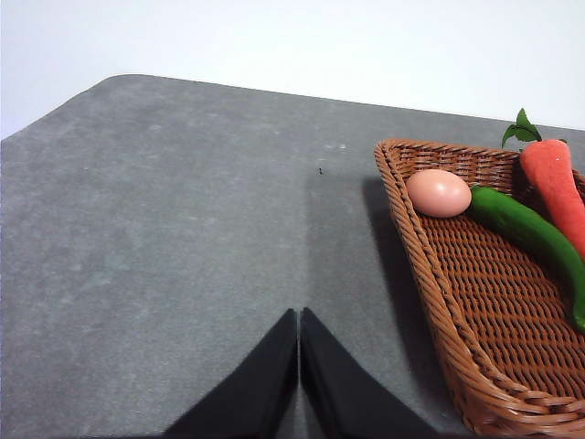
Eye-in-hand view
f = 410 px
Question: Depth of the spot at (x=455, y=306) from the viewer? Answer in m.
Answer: Maybe 0.21 m.

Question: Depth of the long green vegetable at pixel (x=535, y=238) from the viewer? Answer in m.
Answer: Maybe 0.34 m.

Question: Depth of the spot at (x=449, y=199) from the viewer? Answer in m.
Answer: Maybe 0.37 m.

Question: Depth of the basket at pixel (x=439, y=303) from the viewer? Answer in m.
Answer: Maybe 0.22 m.

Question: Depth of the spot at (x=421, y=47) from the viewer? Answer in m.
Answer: Maybe 0.66 m.

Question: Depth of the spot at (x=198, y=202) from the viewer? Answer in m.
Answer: Maybe 0.39 m.

